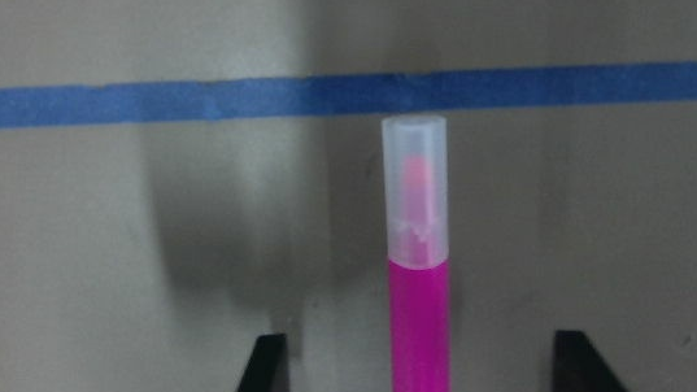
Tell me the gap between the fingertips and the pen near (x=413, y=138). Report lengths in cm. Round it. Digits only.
6
